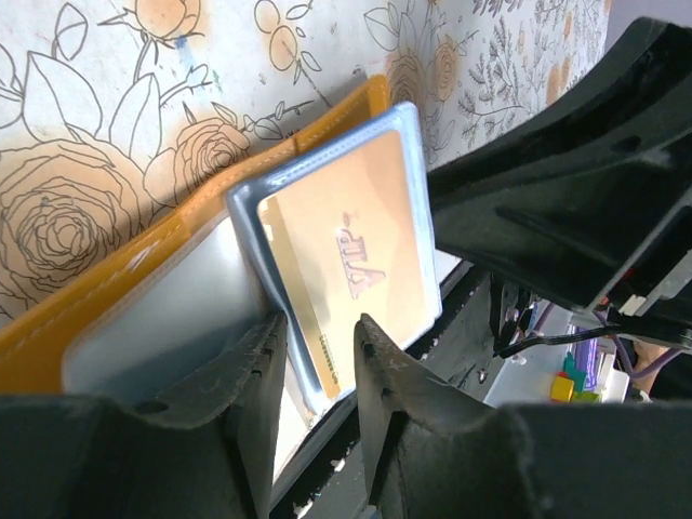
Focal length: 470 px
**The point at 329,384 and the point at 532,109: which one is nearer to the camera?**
The point at 329,384, by the look of it.

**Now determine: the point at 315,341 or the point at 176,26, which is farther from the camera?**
The point at 315,341 is the more distant one.

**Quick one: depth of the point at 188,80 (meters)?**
0.11 m or so.

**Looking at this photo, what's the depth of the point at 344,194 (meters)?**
The camera is 0.15 m from the point at 344,194.

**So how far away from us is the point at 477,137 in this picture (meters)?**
Roughly 0.28 m from the viewpoint.

